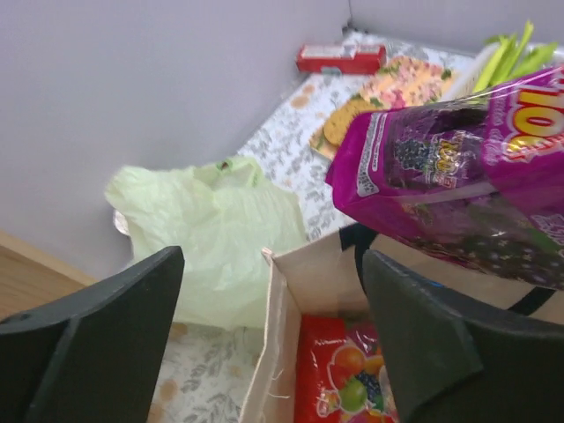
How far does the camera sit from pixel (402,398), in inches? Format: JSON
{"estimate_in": 4.1}
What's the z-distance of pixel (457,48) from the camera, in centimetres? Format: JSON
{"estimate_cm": 74.0}
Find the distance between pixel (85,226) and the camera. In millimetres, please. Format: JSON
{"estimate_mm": 576}
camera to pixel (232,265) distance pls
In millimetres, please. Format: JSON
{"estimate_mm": 356}
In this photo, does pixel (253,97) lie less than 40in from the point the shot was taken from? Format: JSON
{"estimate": true}
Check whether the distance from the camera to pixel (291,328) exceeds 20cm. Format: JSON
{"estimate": true}
